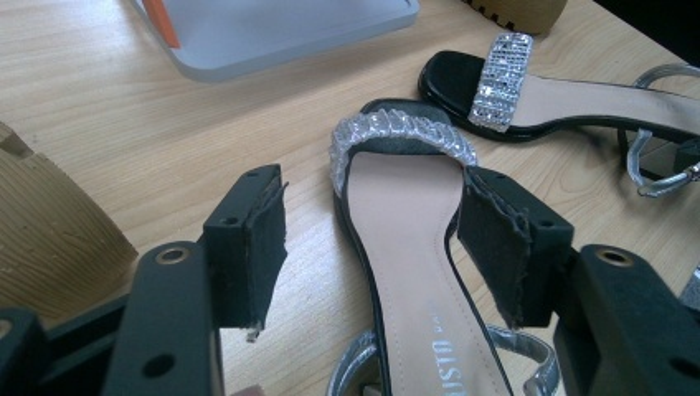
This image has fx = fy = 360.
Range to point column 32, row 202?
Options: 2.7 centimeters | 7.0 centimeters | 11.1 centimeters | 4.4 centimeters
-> 11.1 centimeters
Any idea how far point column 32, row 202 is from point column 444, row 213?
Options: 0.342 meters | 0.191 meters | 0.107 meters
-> 0.191 meters
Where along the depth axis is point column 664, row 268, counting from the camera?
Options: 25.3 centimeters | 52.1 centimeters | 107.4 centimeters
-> 25.3 centimeters
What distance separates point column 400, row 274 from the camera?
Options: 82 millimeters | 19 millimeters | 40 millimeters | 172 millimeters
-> 172 millimeters
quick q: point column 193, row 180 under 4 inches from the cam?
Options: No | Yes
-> No
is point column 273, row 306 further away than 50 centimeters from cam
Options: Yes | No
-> No
